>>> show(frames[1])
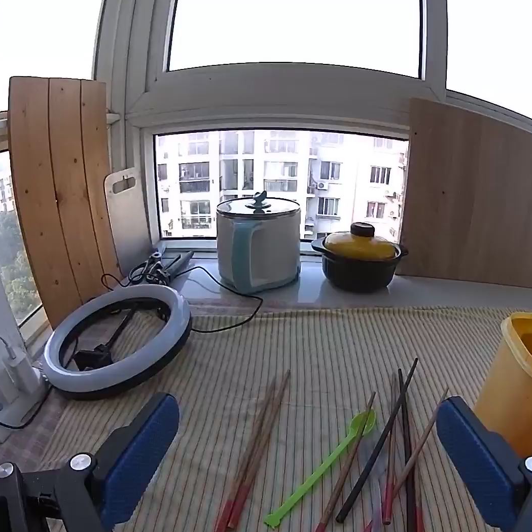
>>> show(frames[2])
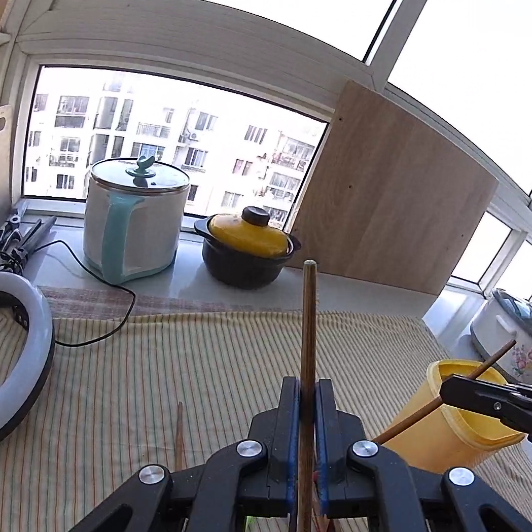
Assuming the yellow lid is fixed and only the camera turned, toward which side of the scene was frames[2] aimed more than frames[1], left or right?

Right

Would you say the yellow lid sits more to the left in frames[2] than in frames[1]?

Yes

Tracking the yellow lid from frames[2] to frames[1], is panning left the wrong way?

Yes

